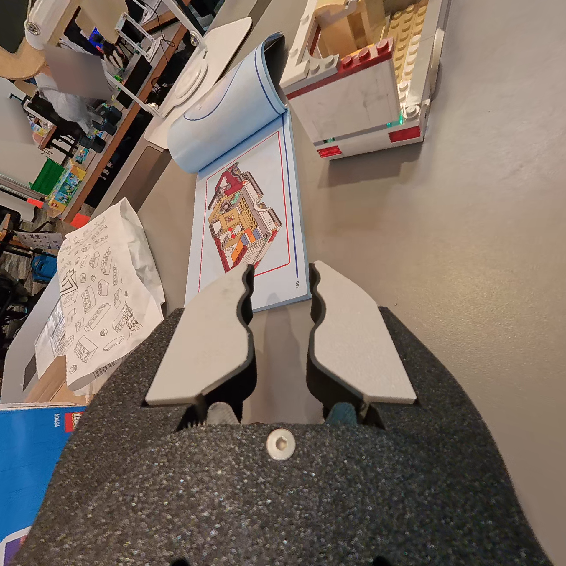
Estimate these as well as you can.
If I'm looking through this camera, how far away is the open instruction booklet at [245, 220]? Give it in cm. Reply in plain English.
The open instruction booklet at [245, 220] sits about 21.2 cm away.
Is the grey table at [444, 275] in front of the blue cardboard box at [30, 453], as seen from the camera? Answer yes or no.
yes
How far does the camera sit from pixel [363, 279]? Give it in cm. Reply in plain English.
That's 14.2 cm.
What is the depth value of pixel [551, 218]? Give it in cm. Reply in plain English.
10.5 cm from the camera.
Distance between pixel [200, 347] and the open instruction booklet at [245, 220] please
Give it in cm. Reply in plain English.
I get 15.6 cm.
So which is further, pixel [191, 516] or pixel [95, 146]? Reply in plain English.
I think pixel [95, 146].
